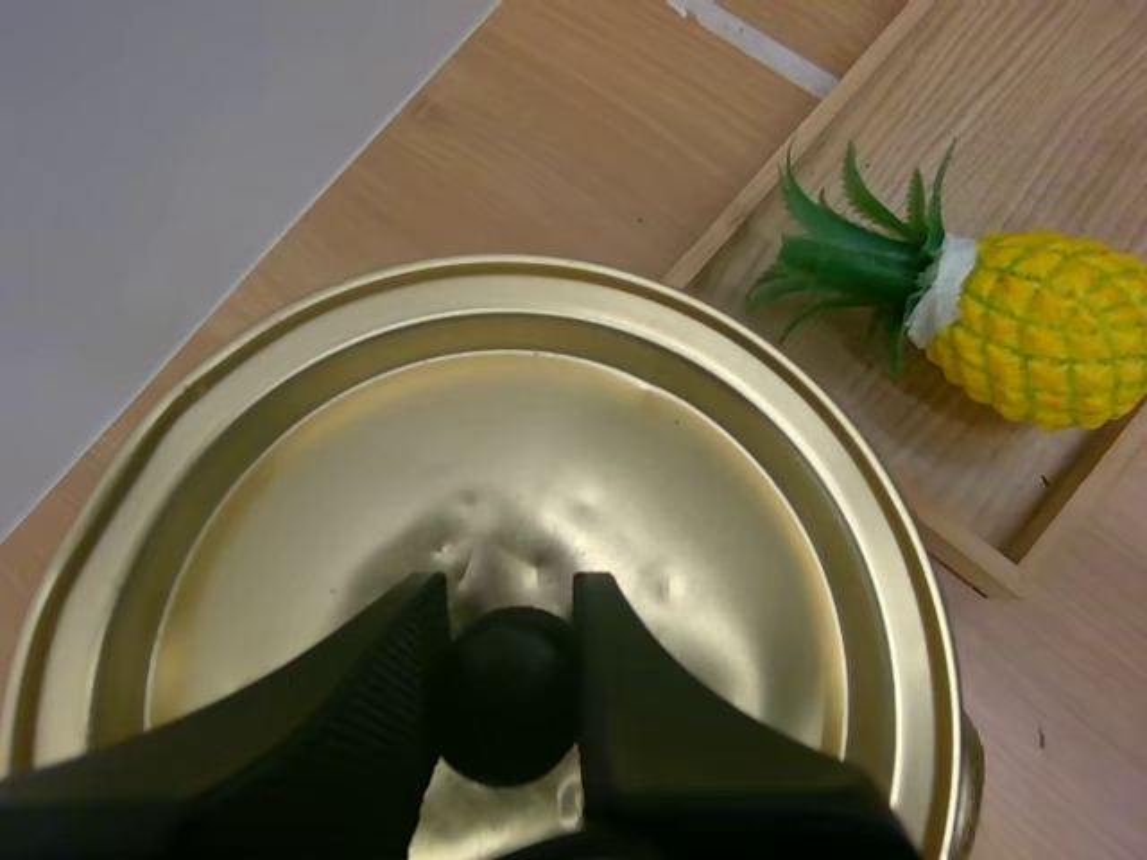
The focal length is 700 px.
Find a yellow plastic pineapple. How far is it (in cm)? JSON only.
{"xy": [1029, 318], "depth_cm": 20.1}
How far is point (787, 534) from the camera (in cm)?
14.3
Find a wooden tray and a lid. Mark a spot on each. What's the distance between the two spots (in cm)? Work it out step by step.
Wooden tray: at (1033, 81), depth ≈ 27.1 cm
Lid: at (508, 425), depth ≈ 14.6 cm
Difference across the image ≈ 23.5 cm
Depth difference = 27.1 - 14.6 = 12.5 cm
Distance = √(difference across the image² + depth difference²) = √(23.5² + 12.5²) = 26.6 cm
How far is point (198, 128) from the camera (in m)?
0.315
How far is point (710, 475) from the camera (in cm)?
14.6
